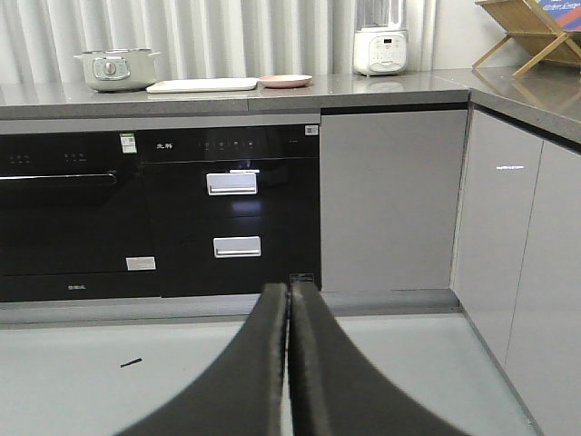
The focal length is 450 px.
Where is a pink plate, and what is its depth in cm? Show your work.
Pixel: (283, 81)
Edges: (258, 81), (310, 81)
Size in pixels = 310 - 258 = 52 px
Actual size ≈ 18.1 cm
Depth = focal length × actual size / size in pixels = 450 × 18.1 / 52 = 156.6 cm
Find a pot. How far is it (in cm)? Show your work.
Pixel: (123, 68)
Edges: (116, 49), (119, 90)
Size in pixels = √((119 - 116)² + (90 - 49)²) = 41 px
Actual size ≈ 14.5 cm
Depth = focal length × actual size / size in pixels = 450 × 14.5 / 41 = 159.1 cm
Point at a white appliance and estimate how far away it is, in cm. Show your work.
Pixel: (379, 54)
Edges: (354, 37), (407, 37)
Size in pixels = 407 - 354 = 53 px
Actual size ≈ 19.7 cm
Depth = focal length × actual size / size in pixels = 450 × 19.7 / 53 = 167.3 cm
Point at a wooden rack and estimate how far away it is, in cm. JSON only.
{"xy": [527, 24], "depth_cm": 157.9}
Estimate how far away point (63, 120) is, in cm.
140.5
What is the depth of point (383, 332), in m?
1.58
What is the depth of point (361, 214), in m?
1.51
